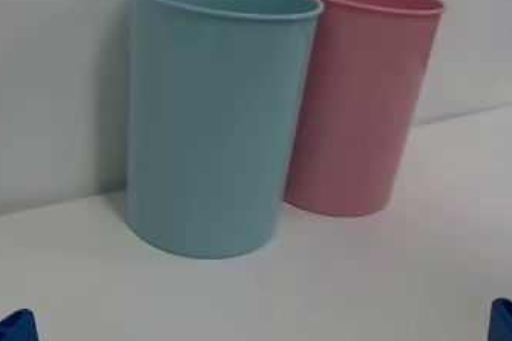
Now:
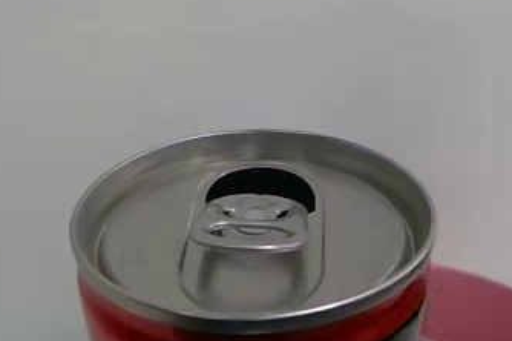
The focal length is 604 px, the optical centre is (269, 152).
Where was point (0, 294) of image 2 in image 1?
out of view
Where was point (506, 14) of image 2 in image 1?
out of view
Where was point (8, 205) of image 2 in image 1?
out of view
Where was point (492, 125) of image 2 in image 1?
out of view
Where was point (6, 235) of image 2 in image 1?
out of view
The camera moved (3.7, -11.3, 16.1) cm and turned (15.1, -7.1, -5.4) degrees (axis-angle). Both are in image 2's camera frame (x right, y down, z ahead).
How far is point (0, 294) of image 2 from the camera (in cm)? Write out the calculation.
In image 1: out of view, so can't triangulate
Estimated depth ≈ 36.4 cm
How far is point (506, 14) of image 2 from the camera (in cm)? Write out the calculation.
In image 1: out of view, so can't triangulate
Estimated depth ≈ 48.3 cm
